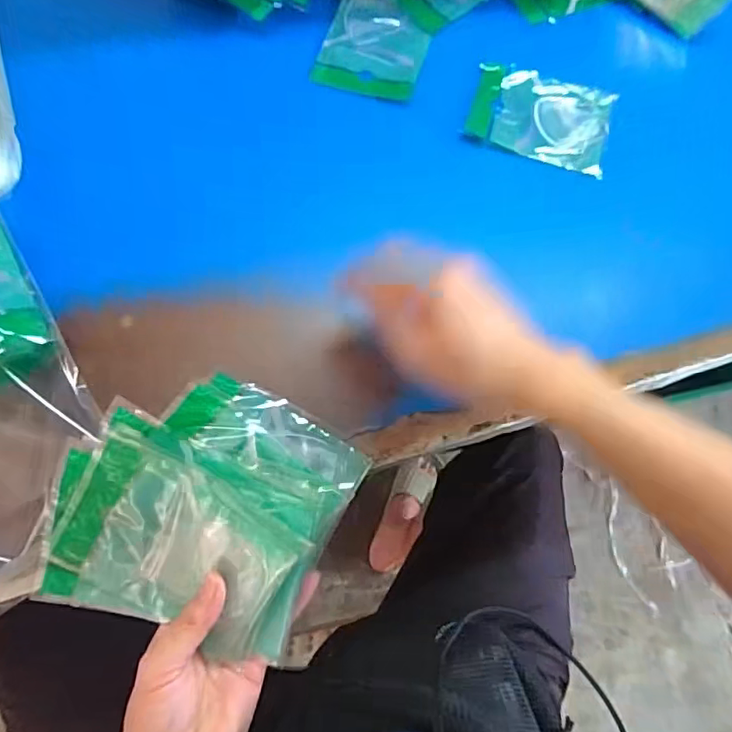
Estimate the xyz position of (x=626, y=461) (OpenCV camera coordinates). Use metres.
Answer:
(0.148, 0.054, 0.303)

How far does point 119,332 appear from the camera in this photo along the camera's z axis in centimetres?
41.1

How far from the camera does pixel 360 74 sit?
1.709 ft

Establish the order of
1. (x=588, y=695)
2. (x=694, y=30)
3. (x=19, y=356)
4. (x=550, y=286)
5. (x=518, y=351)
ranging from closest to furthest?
(x=518, y=351), (x=19, y=356), (x=694, y=30), (x=550, y=286), (x=588, y=695)

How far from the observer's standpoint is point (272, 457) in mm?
365

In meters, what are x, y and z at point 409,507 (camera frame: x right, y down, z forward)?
(0.081, 0.265, 1.002)

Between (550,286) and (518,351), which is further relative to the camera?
(550,286)

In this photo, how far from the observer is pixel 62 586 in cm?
35.8

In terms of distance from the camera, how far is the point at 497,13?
1.825 ft

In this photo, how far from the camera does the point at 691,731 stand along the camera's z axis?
38.45 inches

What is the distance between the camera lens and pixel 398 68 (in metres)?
0.526

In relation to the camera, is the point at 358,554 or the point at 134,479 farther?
the point at 358,554

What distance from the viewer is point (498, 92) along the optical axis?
51.6cm

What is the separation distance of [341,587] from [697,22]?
3.311 ft

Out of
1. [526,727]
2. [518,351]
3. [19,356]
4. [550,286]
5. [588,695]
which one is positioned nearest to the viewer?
[518,351]

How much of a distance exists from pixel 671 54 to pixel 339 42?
36.2 centimetres

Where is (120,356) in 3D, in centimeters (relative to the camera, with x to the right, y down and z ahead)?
(-18.5, -0.7, 40.4)

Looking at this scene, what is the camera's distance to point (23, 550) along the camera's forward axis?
1.194 ft

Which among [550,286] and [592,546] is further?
[592,546]

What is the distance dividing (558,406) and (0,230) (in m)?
0.426

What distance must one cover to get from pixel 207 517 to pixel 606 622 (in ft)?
3.268

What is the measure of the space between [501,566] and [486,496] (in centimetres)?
8.2

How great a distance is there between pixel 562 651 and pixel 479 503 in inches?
6.56
